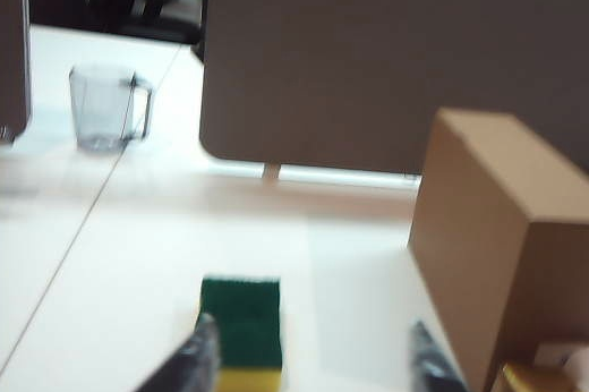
- Forward distance along the approach axis, fingertips to the sponge at (242, 338)? [cm] Just the number.
= 21.2
- Is the sponge at (242, 338) further left than the gripper is?
= Yes.
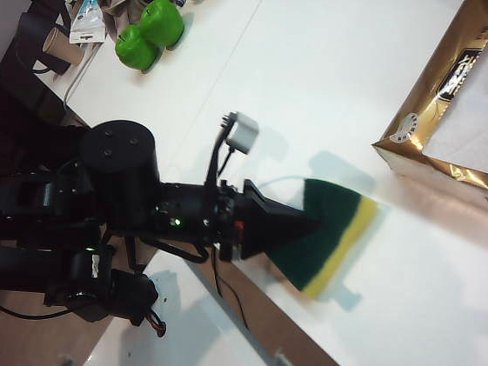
- Forward distance along the approach axis, fingertips to the sponge? [cm] Just the number.
= 24.9
- Is the sponge further left than the gripper is?
= No.
